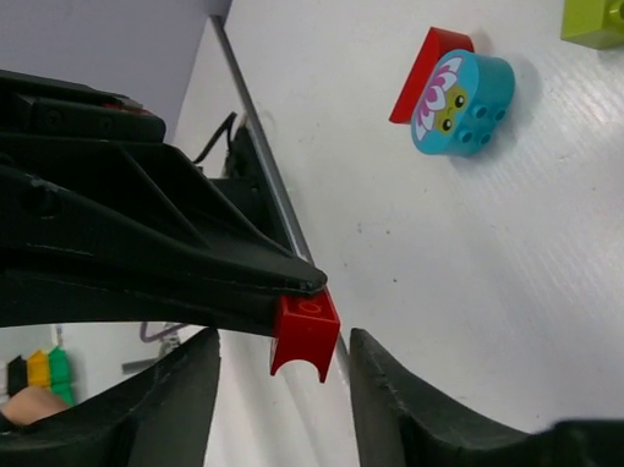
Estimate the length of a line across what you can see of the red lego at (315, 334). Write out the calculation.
Real span ≈ 1.7 cm
Edge pixels: (276, 329), (338, 338)
Span in pixels = √((338 - 276)² + (338 - 329)²) = 63 px
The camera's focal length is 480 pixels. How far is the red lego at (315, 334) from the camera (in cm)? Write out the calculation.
Depth = focal length · real span / span in pixels = 480 · 1.7 / 63 = 13.0 cm
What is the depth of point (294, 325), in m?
0.129
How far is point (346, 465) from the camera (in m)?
0.461
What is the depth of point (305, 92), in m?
0.478
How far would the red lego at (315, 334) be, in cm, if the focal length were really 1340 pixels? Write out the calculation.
Depth = focal length · real span / span in pixels = 1340 · 1.7 / 63 = 36.2 cm
